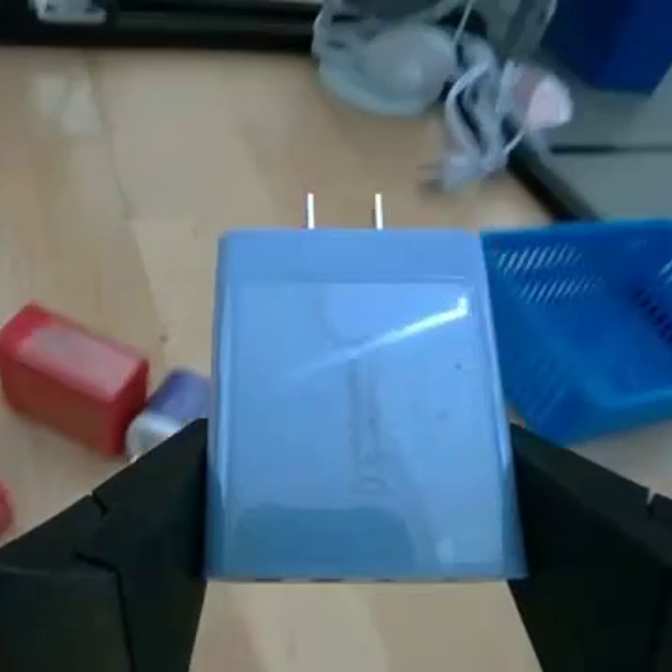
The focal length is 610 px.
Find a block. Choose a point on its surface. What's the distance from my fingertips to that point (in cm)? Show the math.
Where the fingertips would meet: pixel (346, 438), depth ≈ 10.9 cm
Block: pixel (363, 404), depth ≈ 8.8 cm
Ahead = object depth - fingertip depth = 8.8 - 10.9 = -2.1 cm
Right of the fingertips ≈ 0.0 cm
Down from the fingertips ≈ -0.8 cm
Straight-line distance = sqrt(ahead^2 + right^2 + down^2) = sqrt((-2.1)^2 + 0.0^2 + (-0.8)^2) = 2.2 cm
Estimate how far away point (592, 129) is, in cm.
252.1
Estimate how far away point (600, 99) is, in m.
2.745
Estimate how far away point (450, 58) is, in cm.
45.3
